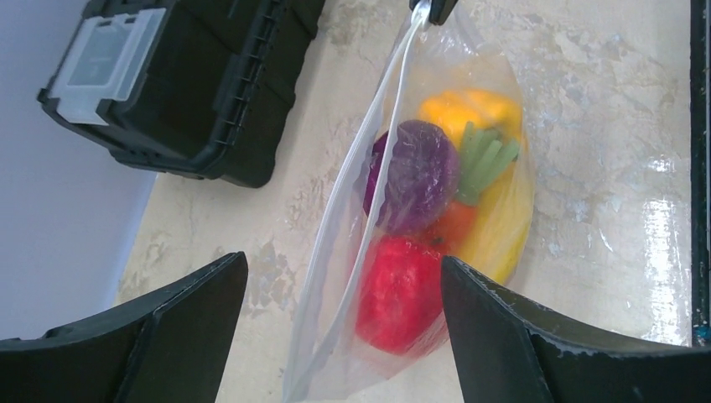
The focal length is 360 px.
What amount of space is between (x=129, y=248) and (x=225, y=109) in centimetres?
33.6

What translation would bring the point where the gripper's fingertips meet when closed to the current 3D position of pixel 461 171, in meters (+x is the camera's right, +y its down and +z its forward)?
(0.074, -0.045, 0.091)

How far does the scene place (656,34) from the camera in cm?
37.0

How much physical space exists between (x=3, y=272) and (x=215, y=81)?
376mm

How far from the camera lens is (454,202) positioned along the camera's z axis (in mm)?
237

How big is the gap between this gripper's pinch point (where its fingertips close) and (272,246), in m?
0.345

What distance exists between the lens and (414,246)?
0.726 ft

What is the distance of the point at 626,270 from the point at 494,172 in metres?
0.185

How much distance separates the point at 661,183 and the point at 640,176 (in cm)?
1.7

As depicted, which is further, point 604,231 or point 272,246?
point 272,246

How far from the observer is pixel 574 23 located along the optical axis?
0.406 metres

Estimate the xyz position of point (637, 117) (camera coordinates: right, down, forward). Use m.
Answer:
(0.275, -0.084, 0.354)

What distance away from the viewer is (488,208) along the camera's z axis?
25.8cm

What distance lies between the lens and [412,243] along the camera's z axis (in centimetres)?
22.2

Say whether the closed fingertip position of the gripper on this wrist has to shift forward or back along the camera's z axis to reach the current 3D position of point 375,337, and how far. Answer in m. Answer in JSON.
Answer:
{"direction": "forward", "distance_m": 0.067}

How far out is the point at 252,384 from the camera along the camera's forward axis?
42.8 cm

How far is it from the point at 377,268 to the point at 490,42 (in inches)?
14.04

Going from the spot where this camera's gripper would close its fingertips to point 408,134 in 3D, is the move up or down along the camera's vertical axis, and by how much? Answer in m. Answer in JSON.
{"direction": "up", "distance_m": 0.066}

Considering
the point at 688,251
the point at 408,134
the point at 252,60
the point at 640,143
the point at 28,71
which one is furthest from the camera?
the point at 28,71

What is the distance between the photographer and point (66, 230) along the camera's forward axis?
51.6 centimetres

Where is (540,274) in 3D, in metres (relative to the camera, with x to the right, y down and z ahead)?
(0.174, 0.068, 0.347)

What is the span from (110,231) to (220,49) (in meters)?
0.366

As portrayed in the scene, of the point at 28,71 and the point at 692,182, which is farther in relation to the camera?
the point at 28,71

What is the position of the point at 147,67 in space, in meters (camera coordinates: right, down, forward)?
(-0.200, -0.127, 0.336)

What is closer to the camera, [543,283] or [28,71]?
[543,283]

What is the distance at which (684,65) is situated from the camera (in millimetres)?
352

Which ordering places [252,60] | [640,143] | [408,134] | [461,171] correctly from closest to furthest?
[408,134] → [461,171] → [640,143] → [252,60]
